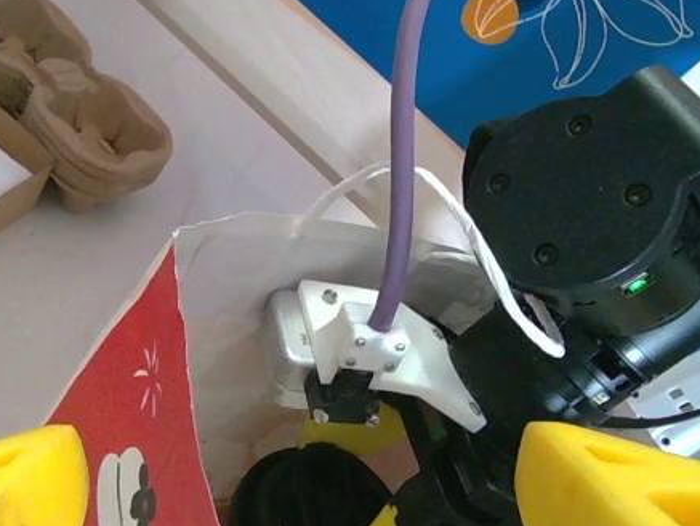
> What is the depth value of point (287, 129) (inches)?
33.2 in
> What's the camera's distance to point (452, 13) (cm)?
71.1 cm
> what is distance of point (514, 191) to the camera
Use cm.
18.5 cm
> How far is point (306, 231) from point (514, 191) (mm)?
75 mm
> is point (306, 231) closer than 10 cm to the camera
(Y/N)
N
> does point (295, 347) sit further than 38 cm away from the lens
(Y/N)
N
